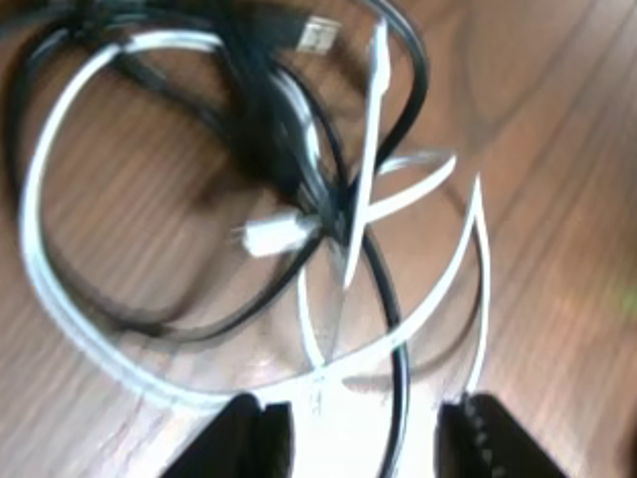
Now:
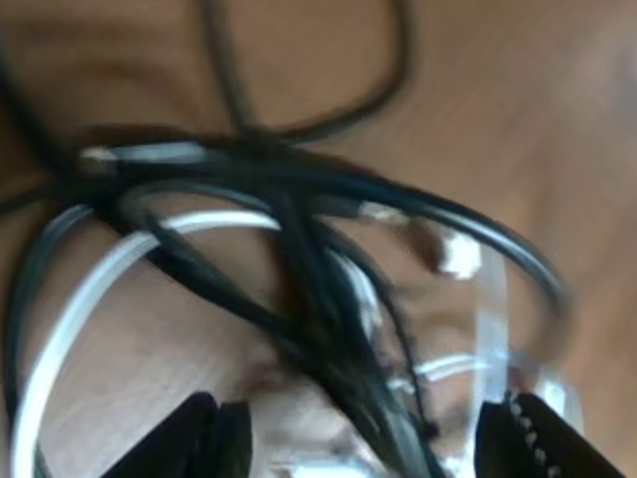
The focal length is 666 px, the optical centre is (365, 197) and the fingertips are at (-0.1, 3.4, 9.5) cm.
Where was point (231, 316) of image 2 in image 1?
[189, 123]
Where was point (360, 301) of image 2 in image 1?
[294, 107]
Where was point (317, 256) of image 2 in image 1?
[250, 60]
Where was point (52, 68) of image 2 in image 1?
out of view
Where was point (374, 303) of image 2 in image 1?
[308, 113]
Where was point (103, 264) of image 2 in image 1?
[79, 73]
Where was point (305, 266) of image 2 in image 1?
[242, 72]
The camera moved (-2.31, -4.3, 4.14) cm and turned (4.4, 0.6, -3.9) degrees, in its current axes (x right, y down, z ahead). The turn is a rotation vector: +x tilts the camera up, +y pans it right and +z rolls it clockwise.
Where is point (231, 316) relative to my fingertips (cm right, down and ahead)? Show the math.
Match in image 1: (189, 123)
Lens distortion: small
With the camera's turn undone = (189, 123) rotated by (-4.4, -0.6, 3.9) degrees = (186, 162)
Shift in y = 162 - 316 = -154 px
Pixels from centre = 162 - 197 = -35 px
Depth = (focal length * move down - pixels from centre * move ahead) / shift = (666 * (-4.3) - (-35) * 4.14) / (-154) = (-2863.8 - (-144.9)) / (-154) = -2718.9 / (-154) = 17.7 cm
Right of the camera = (x - centre x) * depth / focal length = (231 - 365) * 17.7 / 666 = -3.6 cm
Down from the camera = (y - centre y) * depth / focal length = (316 - 197) * 17.7 / 666 = 3.2 cm
From the fingertips = (right, down, depth) - fingertips = (-3.6, 3.2, 17.7) - (-0.1, 3.4, 9.5) = (-3.5, -0.2, 8.2) cm
Would the fingertips close on that exact spot? no
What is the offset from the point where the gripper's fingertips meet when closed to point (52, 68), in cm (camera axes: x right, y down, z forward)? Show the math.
Match in image 1: out of view, so can't triangulate
Estimated depth ~ 16.5 cm
Right of the camera = (x - centre x) * depth / focal length = (52 - 365) * 16.5 / 666 = -7.8 cm
Down from the camera = (y - centre y) * depth / focal length = (68 - 197) * 16.5 / 666 = -3.2 cm
From the fingertips = (right, down, depth) - fingertips = (-7.8, -3.2, 16.5) - (-0.1, 3.4, 9.5) = (-7.7, -6.6, 7.0) cm
Would the fingertips close on that exact spot? no
